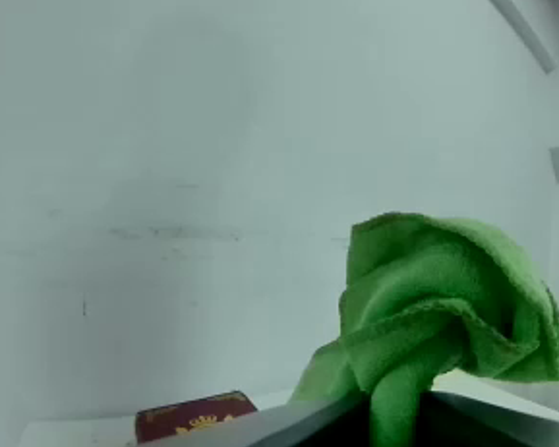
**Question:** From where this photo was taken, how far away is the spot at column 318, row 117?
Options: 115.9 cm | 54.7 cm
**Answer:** 54.7 cm

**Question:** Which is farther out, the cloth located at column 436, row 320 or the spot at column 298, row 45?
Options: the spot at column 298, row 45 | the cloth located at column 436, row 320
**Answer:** the spot at column 298, row 45

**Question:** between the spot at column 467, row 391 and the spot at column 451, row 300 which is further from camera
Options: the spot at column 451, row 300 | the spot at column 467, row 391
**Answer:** the spot at column 467, row 391

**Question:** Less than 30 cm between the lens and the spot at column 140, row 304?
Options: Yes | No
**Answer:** No

